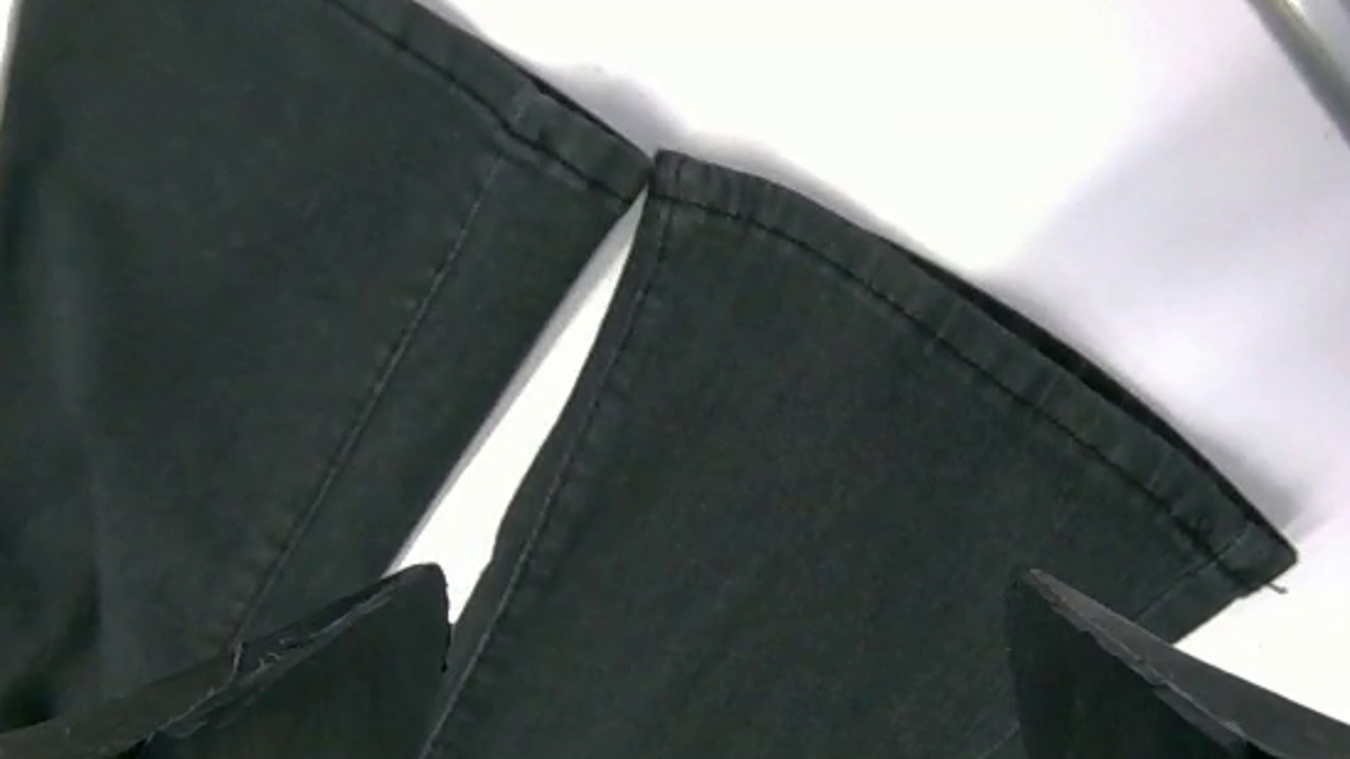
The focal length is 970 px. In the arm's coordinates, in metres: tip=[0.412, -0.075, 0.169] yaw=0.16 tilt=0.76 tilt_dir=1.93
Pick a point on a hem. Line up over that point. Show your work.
Hem: pixel (952, 324)
Spot straight below the gripper: (840, 462)
Error right in the image ≈ 0.032 m
Error up in the image ≈ 0.042 m
Image right, in the arm's axes = (cos(yaw), sin(yaw)) = (cos(0.16), sin(0.16)) = (0.987, 0.159)
Image up, in the arm's axes = (-sin(yaw), cos(yaw)) = (-0.159, 0.987)
Move = error right · image right + error up · image up = 0.032 · (0.987, 0.159) + 0.042 · (-0.159, 0.987) = (0.025, 0.047) m
Target = tip + move = (0.412, -0.075) + (0.025, 0.047) = (0.437, -0.028) m
Distance to move = √(0.025² + 0.047²) = 0.053 m
Lined up already (within 0.02 m)? 0.053 ≥ 0.02, so no
